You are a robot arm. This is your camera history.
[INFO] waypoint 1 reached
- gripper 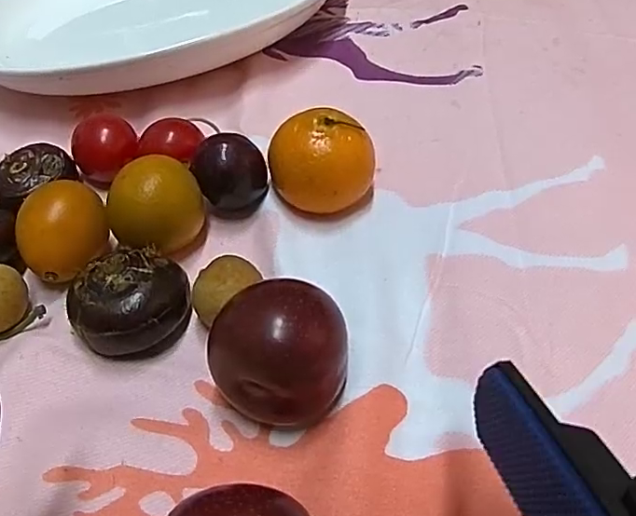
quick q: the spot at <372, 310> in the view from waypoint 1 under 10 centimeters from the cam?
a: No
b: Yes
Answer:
a
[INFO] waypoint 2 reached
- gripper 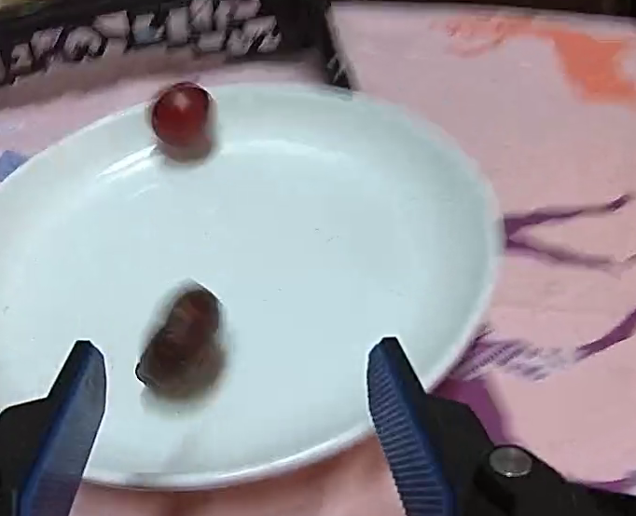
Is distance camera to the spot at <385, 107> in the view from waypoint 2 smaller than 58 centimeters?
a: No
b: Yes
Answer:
b
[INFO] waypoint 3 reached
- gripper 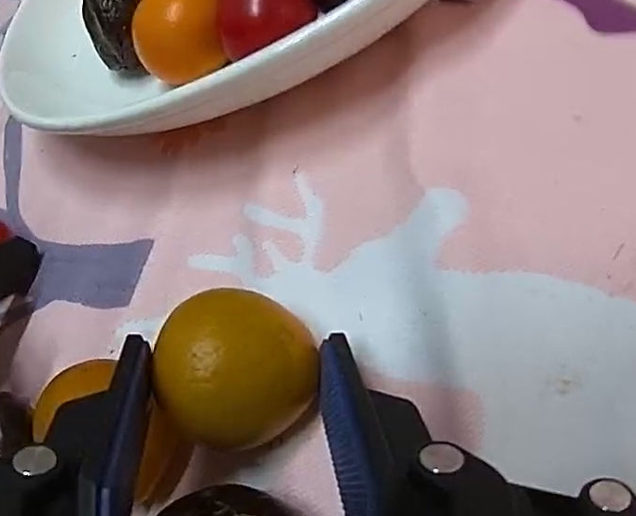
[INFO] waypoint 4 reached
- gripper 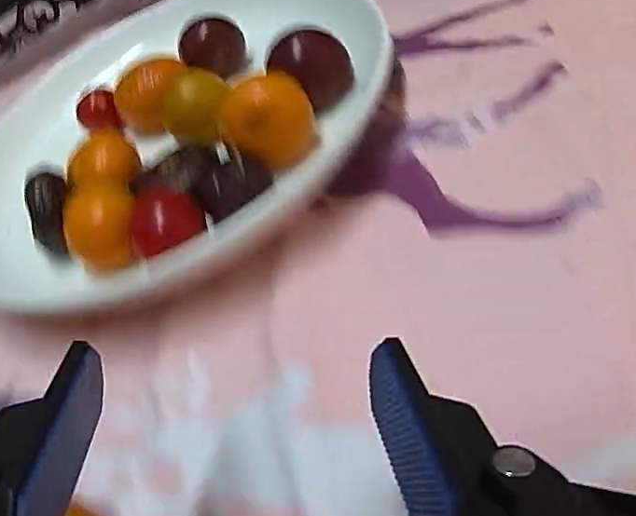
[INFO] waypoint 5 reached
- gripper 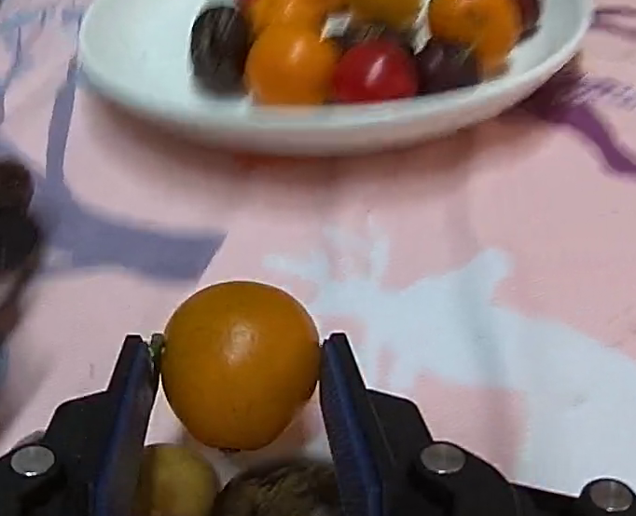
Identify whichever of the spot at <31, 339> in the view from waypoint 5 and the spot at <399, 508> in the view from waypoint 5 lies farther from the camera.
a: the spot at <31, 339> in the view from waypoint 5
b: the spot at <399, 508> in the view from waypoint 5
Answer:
a
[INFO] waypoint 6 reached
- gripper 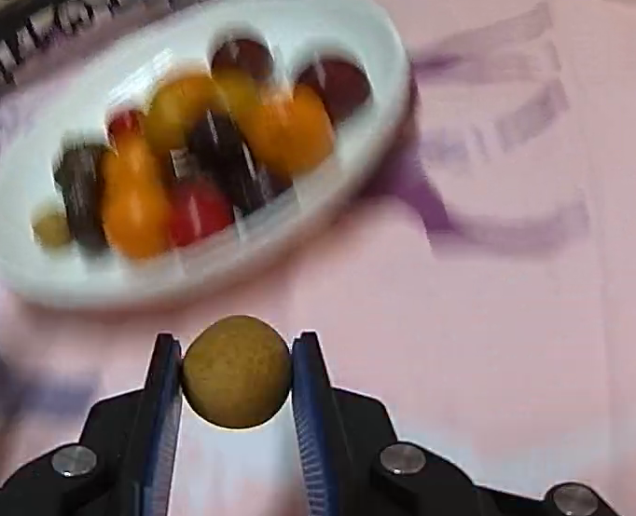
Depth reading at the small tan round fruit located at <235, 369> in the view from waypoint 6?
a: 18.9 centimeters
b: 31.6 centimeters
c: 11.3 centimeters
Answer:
c
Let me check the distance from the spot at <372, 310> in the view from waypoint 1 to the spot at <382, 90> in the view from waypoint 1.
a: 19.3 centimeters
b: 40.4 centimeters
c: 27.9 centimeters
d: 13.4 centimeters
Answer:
d
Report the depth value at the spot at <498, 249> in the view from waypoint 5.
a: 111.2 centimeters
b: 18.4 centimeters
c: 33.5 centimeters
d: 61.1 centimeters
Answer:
b
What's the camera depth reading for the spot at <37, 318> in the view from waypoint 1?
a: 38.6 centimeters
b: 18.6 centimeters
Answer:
b
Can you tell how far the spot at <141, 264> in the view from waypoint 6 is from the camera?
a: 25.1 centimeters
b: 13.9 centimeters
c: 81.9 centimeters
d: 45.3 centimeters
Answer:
a
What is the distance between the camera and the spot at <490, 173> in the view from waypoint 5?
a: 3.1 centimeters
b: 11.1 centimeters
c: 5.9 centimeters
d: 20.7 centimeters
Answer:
d
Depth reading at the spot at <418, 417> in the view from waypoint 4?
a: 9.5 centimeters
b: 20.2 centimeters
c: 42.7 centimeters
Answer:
a
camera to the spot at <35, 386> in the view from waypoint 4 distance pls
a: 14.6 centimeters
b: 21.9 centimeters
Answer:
b
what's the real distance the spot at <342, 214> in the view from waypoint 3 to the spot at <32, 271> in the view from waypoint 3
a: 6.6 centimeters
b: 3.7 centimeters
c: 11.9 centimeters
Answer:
c
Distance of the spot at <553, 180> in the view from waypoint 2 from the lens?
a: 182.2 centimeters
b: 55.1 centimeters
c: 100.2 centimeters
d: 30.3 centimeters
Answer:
d
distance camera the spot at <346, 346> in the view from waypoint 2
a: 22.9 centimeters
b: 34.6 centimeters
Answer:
a
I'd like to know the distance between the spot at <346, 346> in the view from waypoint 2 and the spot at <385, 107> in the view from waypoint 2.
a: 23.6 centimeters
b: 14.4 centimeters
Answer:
b
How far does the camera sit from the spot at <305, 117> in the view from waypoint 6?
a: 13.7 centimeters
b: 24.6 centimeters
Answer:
b
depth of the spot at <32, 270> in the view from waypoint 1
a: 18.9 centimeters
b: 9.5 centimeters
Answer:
a
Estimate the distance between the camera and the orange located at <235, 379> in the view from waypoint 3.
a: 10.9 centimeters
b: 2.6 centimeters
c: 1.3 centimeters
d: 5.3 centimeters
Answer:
a
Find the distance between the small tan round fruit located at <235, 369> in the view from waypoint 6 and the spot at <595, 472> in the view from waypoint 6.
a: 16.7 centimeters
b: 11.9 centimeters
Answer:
b
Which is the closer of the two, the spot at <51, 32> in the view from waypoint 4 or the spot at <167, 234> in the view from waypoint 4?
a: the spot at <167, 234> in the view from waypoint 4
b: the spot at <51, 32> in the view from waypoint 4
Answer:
a
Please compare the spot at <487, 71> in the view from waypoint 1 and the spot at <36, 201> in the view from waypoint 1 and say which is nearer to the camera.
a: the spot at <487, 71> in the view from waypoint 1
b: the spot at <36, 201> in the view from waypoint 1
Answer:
b
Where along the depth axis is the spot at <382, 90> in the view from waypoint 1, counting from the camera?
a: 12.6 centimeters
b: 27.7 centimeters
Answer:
b
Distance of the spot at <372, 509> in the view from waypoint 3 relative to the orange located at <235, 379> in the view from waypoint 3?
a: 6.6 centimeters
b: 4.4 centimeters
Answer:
b
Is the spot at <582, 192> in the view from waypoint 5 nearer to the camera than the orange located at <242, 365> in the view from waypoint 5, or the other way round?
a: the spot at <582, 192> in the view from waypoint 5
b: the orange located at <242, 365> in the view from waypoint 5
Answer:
b
